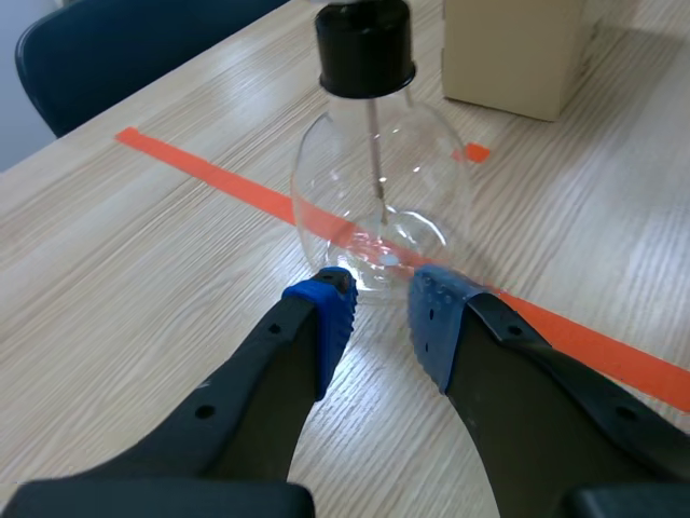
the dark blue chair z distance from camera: 46.7 cm
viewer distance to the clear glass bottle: 18.9 cm
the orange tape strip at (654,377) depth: 19.0 cm
